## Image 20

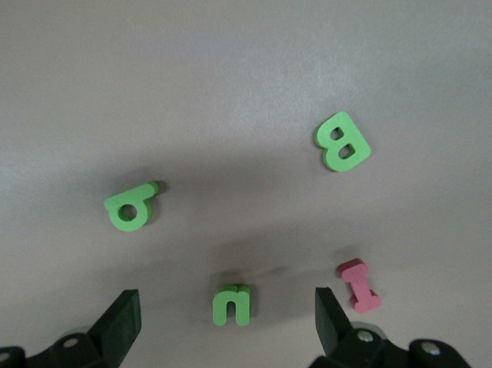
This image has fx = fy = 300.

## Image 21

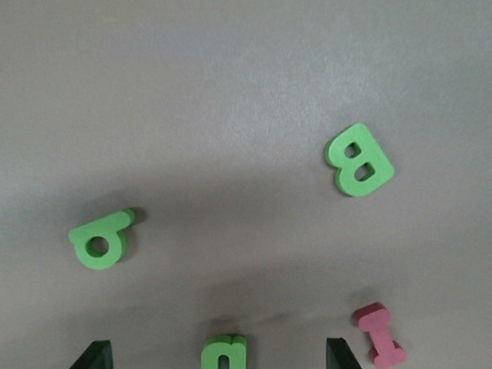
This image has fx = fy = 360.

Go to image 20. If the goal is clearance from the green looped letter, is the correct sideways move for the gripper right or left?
right

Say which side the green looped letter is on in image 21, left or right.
left

